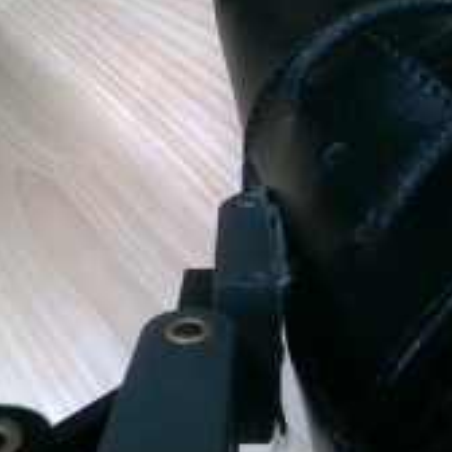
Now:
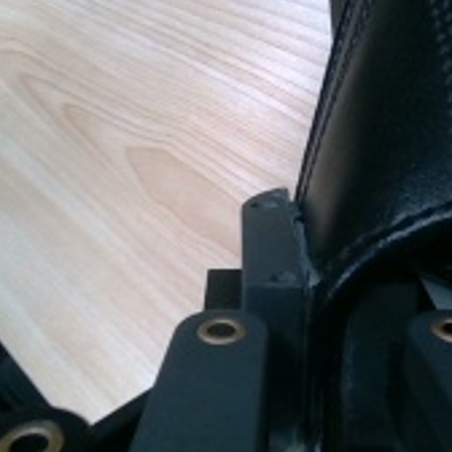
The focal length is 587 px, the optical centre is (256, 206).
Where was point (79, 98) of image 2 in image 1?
out of view
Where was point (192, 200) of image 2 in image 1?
[71, 245]
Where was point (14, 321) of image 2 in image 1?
out of view
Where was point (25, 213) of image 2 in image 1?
out of view
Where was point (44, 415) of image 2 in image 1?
on the gripper
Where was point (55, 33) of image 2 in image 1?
out of view
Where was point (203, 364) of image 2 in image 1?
on the gripper
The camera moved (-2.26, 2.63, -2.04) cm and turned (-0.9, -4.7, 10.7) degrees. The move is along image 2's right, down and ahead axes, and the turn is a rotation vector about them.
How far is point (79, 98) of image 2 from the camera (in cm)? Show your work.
Same point in image 1: out of view, so can't triangulate
Depth by eye ≈ 31.5 cm
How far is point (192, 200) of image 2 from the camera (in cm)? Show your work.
Same point in image 1: (71, 245)
Lens distortion: small
Without the rotation = (71, 245) rotated by (0.9, 4.7, -10.7) degrees = (132, 264)
Parallax in y = 264 − 200 = 64 px
Pixels from centre = 264 − 206 = 58 px
Depth = (focal length × move down − pixels from centre × move ahead) / parallax = (587 × 2.63 − 58 × (-2.04)) / 64 = (1543.81 − (-118.32)) / 64 = 1662.13 / 64 = 26.0 cm
